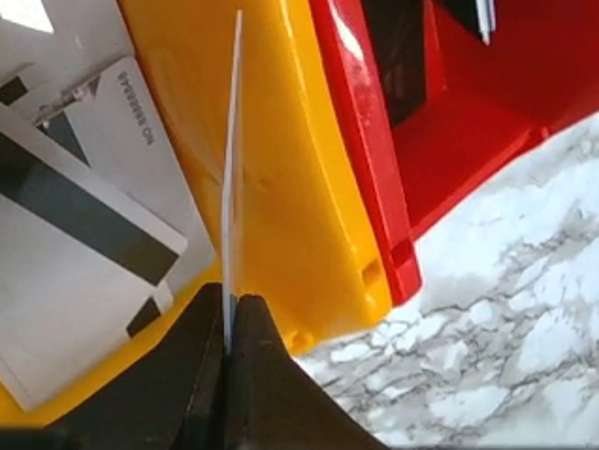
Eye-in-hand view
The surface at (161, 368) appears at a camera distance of 9.9 centimeters.
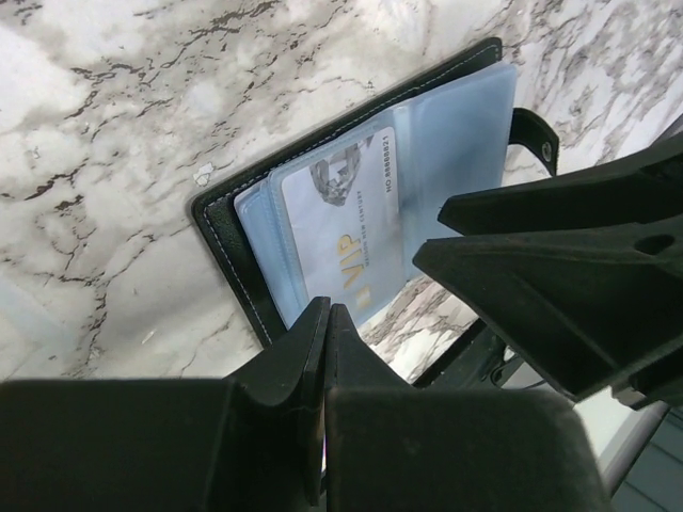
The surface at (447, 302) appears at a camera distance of 28.0 centimeters.
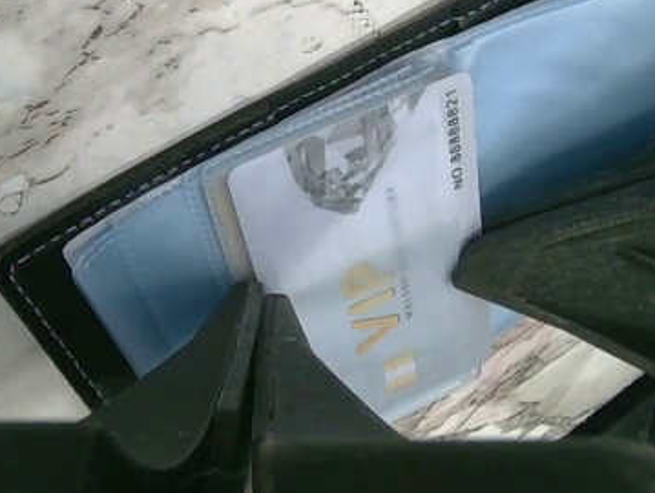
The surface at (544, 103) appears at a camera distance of 16.3 centimeters.
